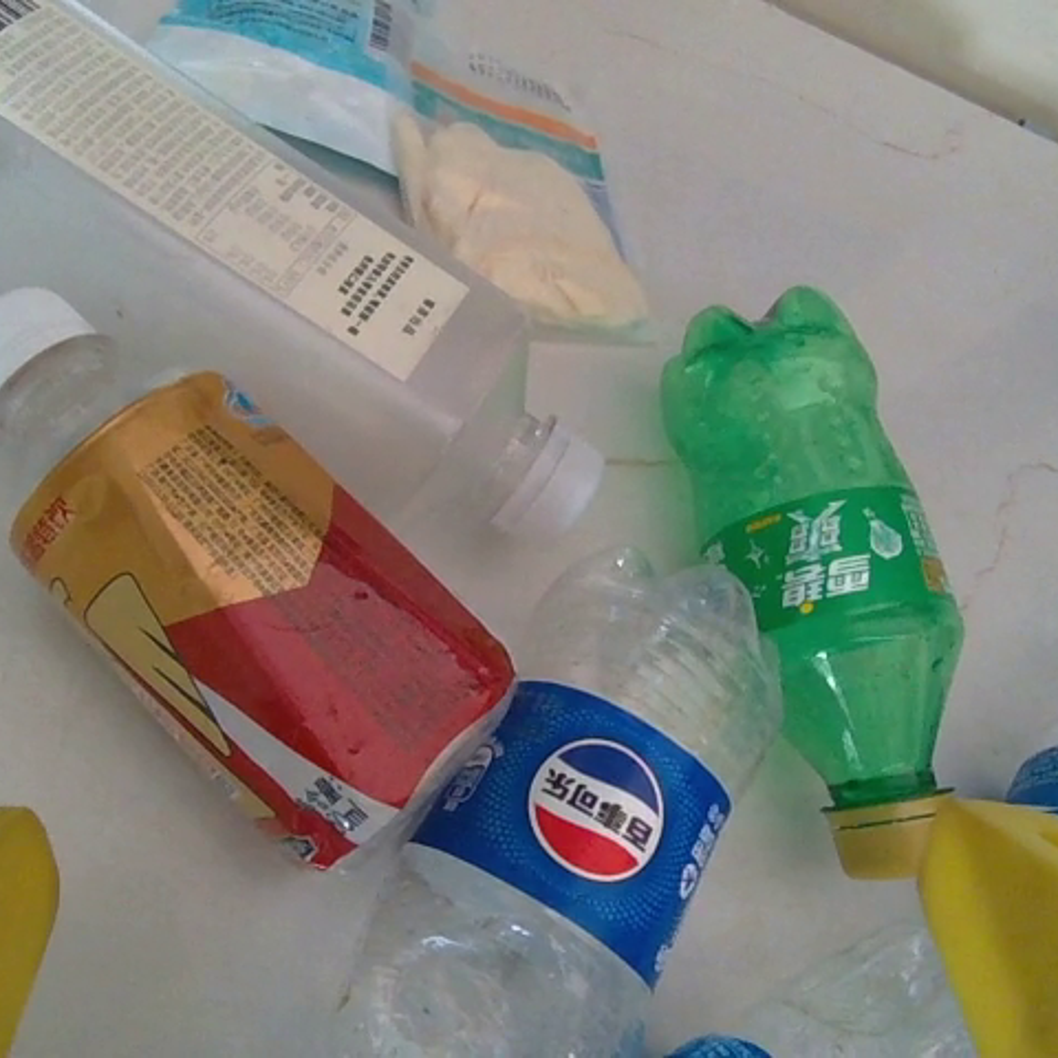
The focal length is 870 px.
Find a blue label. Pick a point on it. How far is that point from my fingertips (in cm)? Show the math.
Where the fingertips would meet: pixel (485, 850), depth ≈ 9.4 cm
Blue label: pixel (580, 805), depth ≈ 16.5 cm
Ahead = object depth - fingertip depth = 16.5 - 9.4 = 7.1 cm
Right of the fingertips ≈ 1.9 cm
Down from the fingertips ≈ 1.8 cm
Straight-line distance = √(ahead² + right² + down²) = √(7.1² + 1.9² + 1.8²) = 7.6 cm
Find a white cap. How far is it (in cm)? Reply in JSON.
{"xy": [20, 325], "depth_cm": 17.4}
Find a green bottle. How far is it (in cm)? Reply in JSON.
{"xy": [805, 497], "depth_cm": 22.2}
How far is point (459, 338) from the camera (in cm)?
19.5
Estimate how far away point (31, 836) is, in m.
0.09
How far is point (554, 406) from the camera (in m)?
0.27
